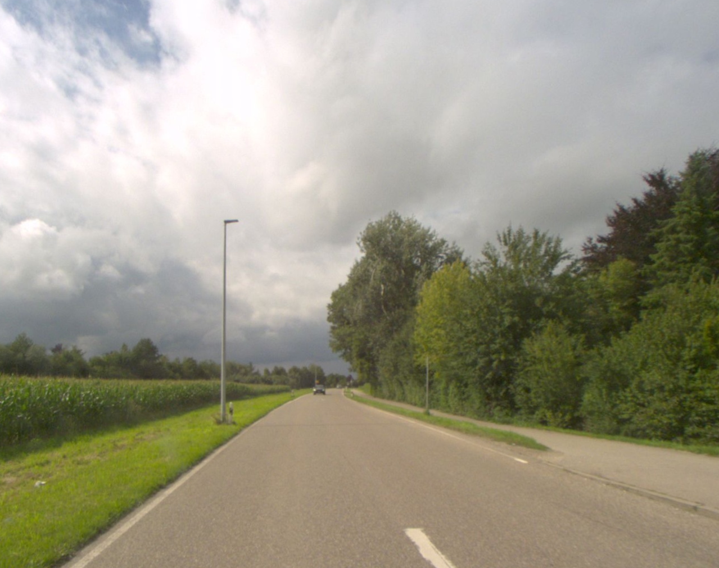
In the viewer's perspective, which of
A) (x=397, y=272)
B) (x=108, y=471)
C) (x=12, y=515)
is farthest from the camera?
(x=397, y=272)

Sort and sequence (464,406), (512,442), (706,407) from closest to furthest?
(512,442) < (706,407) < (464,406)

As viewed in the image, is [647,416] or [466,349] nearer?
[647,416]

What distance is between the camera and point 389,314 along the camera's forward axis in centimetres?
6452

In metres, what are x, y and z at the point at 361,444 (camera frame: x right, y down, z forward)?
(0.04, 4.21, 13.08)

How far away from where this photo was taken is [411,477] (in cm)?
855

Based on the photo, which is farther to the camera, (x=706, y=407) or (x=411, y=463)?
(x=706, y=407)

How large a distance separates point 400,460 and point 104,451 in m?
8.16

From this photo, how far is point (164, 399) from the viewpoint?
28160mm

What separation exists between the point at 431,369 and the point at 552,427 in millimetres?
18650

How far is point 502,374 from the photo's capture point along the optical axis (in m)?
26.4

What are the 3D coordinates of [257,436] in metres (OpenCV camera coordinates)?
(-3.37, 4.96, 16.02)

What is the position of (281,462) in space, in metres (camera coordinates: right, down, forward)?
(-1.70, 3.81, 10.46)

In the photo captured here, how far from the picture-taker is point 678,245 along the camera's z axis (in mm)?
23878

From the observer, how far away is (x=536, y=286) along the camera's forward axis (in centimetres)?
2663

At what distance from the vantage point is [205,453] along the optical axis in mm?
11261

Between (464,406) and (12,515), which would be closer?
(12,515)

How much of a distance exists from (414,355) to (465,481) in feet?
114

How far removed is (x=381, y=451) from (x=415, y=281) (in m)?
46.3

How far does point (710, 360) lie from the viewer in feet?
52.3

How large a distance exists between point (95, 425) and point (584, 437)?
59.9ft

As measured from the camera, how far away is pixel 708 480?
833 centimetres

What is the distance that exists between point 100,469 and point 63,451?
13.6 feet
